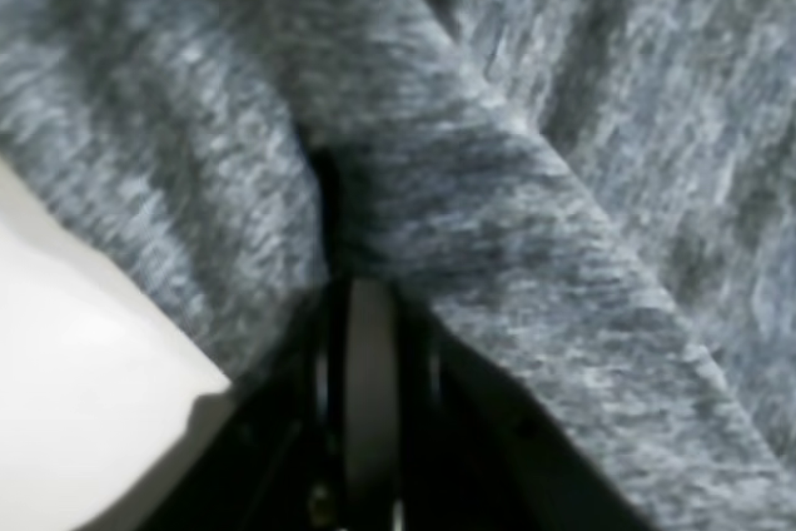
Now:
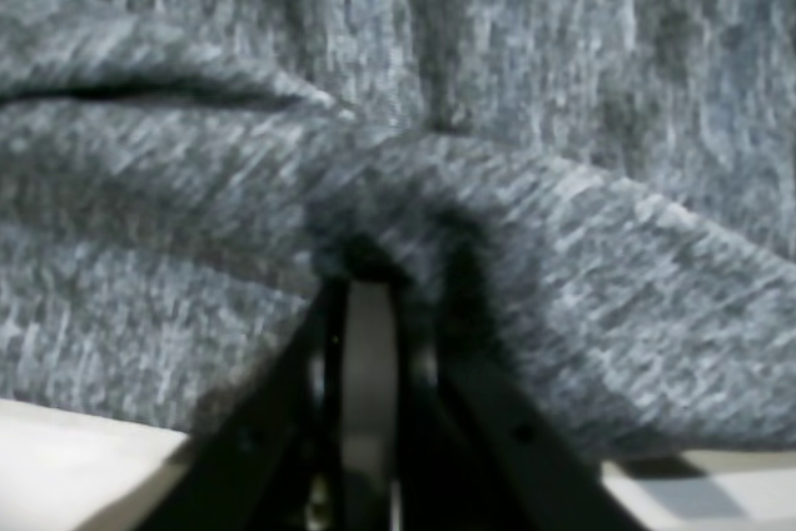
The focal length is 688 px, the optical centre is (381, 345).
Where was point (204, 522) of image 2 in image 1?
on the gripper
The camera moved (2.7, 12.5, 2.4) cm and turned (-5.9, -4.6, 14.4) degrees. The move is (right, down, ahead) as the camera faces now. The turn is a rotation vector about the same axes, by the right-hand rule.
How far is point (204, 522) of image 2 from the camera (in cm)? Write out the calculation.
Match in image 1: it moves with the camera, so can't triangulate
Estimated depth ≈ 6.8 cm
